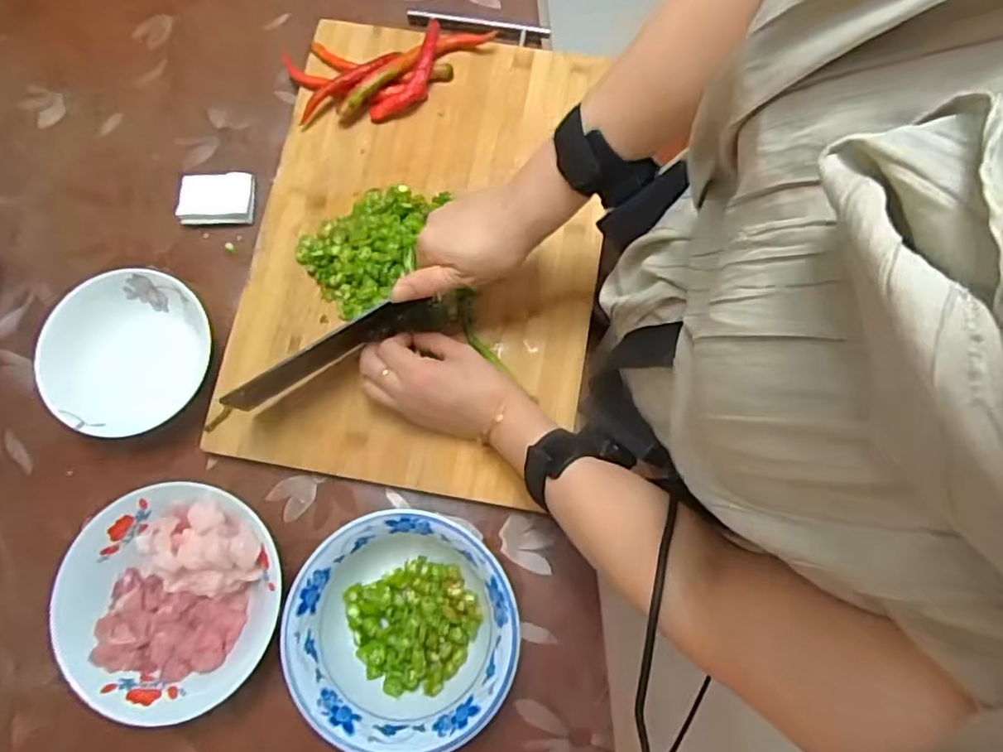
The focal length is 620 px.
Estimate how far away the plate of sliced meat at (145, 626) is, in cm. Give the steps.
Edges: (167, 481), (167, 726)
Real size ≈ 19.9 cm
Apparent size = 726 - 481 = 245 px
Depth = focal length * real size / apparent size = 620 * 19.9 / 245 = 50.4 cm
